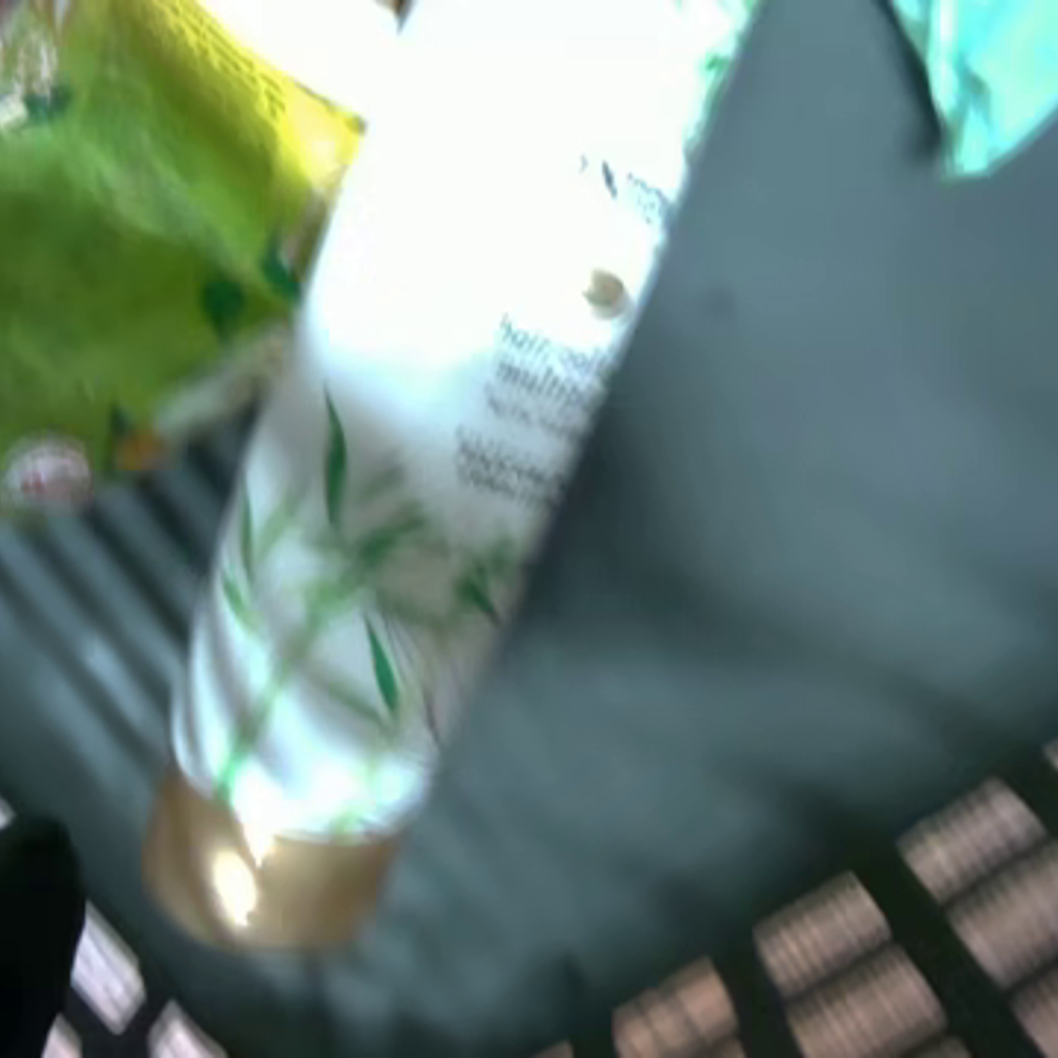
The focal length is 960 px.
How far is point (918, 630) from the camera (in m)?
0.211
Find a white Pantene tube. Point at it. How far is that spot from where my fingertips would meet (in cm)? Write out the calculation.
Where the fingertips would meet: pixel (558, 869), depth ≈ 9.5 cm
White Pantene tube: pixel (536, 121), depth ≈ 14.5 cm
Ahead = object depth - fingertip depth = 14.5 - 9.5 = 5.0 cm
Right of the fingertips ≈ -0.4 cm
Down from the fingertips ≈ -9.6 cm
Total distance = √(ahead² + right² + down²) = √(5.0² + (-0.4)² + (-9.6)²) = 10.8 cm
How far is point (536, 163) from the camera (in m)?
0.146
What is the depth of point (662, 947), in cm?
22.2
